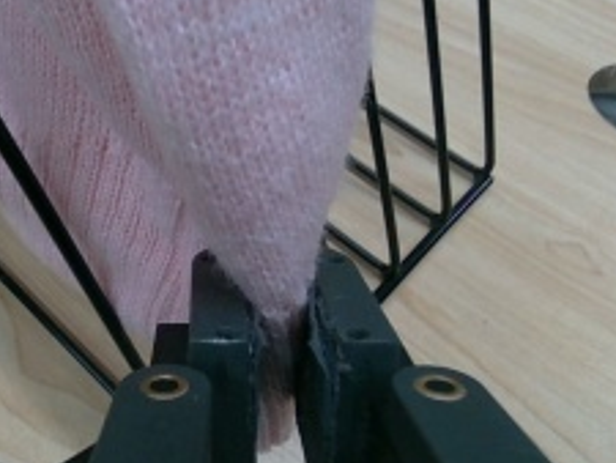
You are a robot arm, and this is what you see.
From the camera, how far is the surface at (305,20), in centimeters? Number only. 7.0
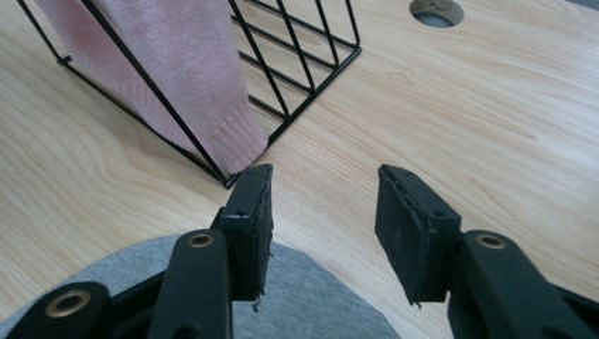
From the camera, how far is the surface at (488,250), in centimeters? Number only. 6.3
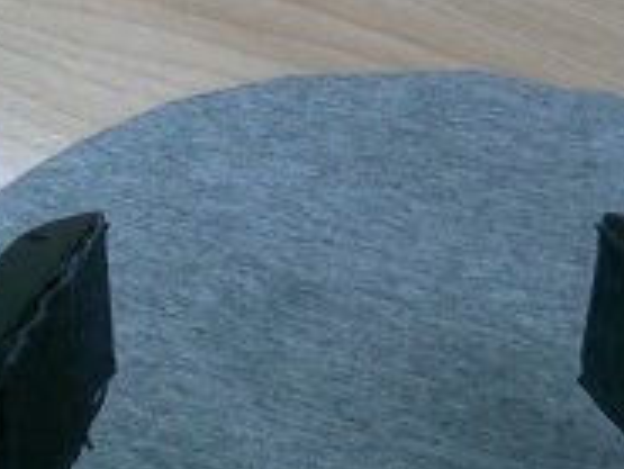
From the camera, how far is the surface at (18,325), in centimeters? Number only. 7.0
